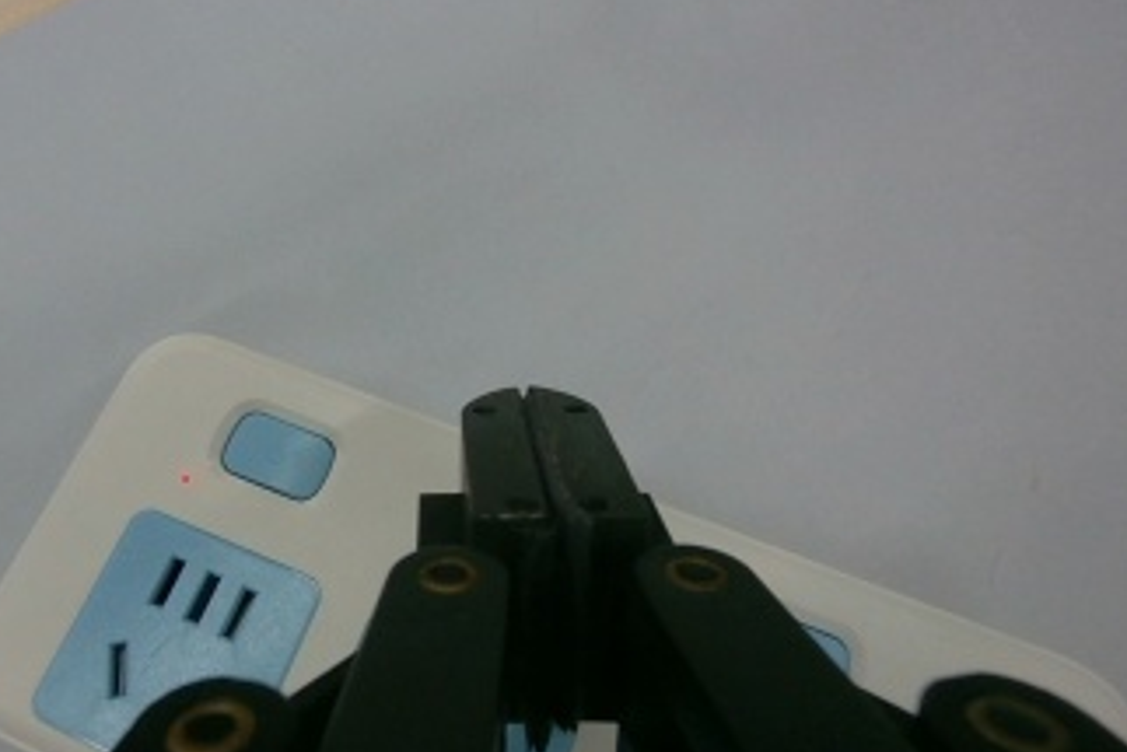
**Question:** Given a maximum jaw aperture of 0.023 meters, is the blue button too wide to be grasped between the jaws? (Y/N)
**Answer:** N

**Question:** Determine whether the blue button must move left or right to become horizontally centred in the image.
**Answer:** right

